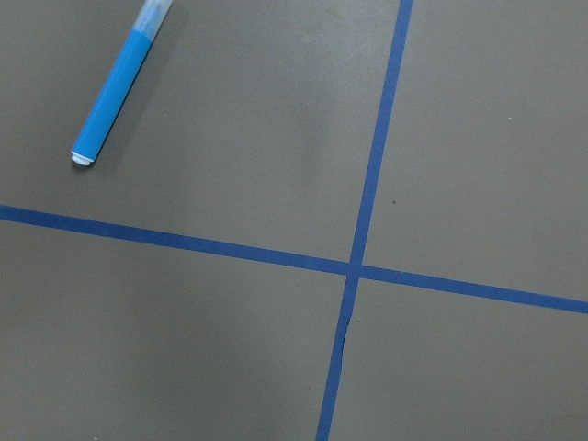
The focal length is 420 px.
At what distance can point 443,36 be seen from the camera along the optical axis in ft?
1.065

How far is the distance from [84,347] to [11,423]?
2.90 inches

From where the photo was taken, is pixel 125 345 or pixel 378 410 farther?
pixel 378 410

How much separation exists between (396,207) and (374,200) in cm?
1.8

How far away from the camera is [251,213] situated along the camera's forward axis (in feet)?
1.027

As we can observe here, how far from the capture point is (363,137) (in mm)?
321

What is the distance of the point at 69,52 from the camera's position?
0.961 feet

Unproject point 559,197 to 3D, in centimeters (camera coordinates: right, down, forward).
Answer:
(21.5, -1.8, 34.2)

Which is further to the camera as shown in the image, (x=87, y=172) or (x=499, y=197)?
(x=499, y=197)

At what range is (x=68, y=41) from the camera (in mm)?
292

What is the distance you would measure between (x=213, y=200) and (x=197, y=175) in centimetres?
2.1

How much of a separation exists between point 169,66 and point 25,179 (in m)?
0.127

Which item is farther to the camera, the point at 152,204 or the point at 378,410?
the point at 378,410

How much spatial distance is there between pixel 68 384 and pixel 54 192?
13.8 cm

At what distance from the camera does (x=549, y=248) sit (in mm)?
343

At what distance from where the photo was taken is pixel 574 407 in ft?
1.156

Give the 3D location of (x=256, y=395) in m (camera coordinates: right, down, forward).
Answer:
(-0.028, 0.133, 0.320)

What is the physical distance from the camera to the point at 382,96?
32.1 centimetres

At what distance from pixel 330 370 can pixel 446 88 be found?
23.5cm

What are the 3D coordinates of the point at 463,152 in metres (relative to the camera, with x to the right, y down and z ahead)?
(0.132, -0.052, 0.331)

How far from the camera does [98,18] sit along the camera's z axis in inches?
11.58
